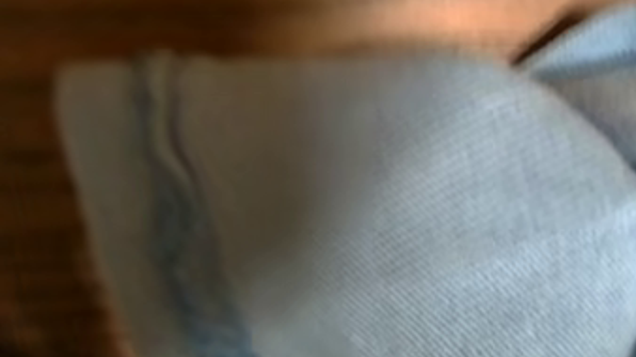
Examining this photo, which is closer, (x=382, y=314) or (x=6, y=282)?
(x=382, y=314)

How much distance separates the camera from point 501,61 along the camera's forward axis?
84 mm

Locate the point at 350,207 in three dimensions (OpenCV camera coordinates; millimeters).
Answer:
(3, 3, 62)

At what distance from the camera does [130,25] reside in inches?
3.16

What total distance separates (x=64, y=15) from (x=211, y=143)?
0.028 metres

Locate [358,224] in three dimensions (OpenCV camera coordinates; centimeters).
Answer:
(0.4, 0.5, 6.2)

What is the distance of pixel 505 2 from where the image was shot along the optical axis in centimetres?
8.2

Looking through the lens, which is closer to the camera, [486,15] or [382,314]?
[382,314]

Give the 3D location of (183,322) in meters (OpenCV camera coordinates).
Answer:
(-0.015, 0.016, 0.070)

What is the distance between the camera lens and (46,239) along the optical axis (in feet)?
0.290

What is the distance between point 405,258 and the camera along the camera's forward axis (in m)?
0.060

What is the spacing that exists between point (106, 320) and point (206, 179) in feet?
0.124

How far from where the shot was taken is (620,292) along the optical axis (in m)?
0.062

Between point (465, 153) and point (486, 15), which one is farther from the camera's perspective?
point (486, 15)

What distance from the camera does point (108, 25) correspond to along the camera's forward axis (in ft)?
0.263

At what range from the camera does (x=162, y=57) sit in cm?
7.5

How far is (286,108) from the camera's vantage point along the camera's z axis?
0.067 meters

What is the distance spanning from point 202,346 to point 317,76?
0.033 meters

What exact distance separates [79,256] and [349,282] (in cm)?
4.6

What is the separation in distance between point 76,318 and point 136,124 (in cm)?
3.7

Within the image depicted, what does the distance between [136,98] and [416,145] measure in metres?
0.033
